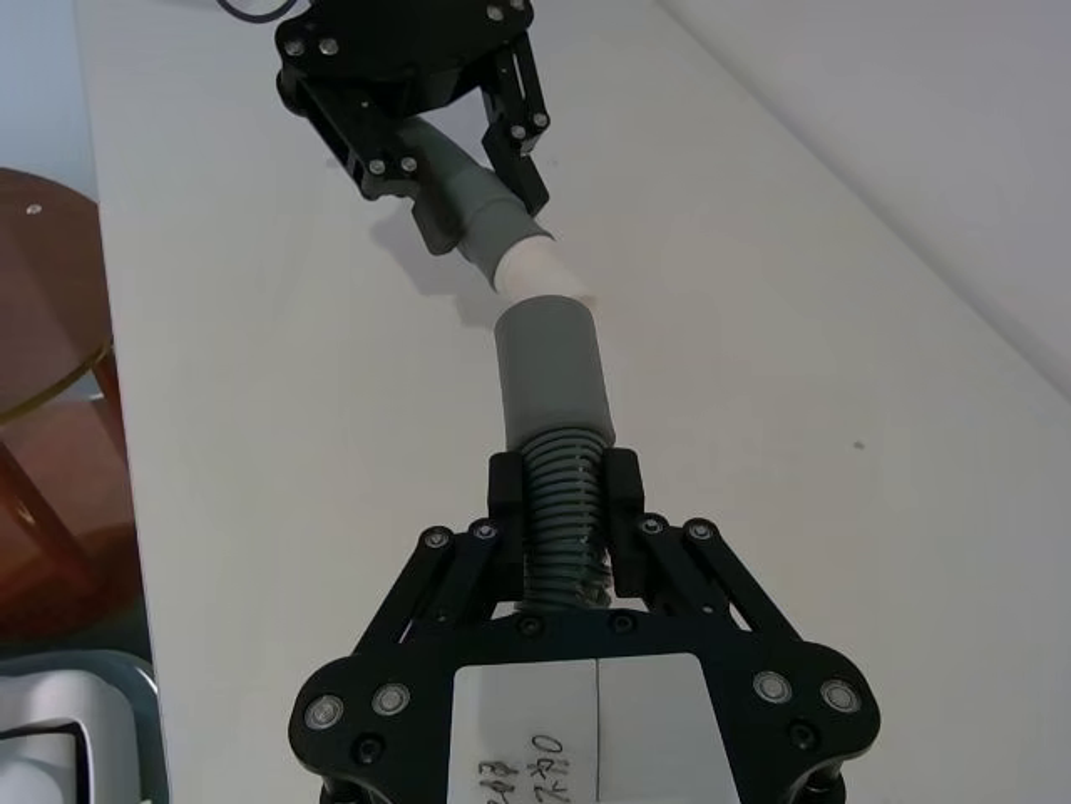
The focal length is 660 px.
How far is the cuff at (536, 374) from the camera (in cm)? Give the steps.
Actual size ~ 2.7 cm
Endpoints: (501, 379), (601, 367)
Size in pixels = sqrt((601 - 501)**2 + (379 - 367)**2) = 101 px
Distance = focal length * actual size / size in pixels = 660 * 2.7 / 101 = 17.6 cm
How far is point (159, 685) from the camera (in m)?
0.220
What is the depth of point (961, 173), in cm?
39.4
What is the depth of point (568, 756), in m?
0.093
